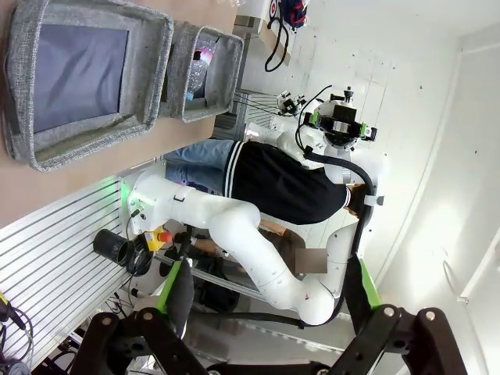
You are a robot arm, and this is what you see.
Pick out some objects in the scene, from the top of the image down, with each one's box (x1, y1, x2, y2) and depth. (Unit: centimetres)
1. gray fabric basket: [4, 0, 173, 172], 43.9 cm
2. gray fabric basket: [159, 21, 244, 123], 79.6 cm
3. clear plastic bottle: [186, 35, 216, 101], 64.1 cm
4. black cup: [93, 229, 134, 266], 72.7 cm
5. red emergency stop button: [158, 231, 173, 243], 97.2 cm

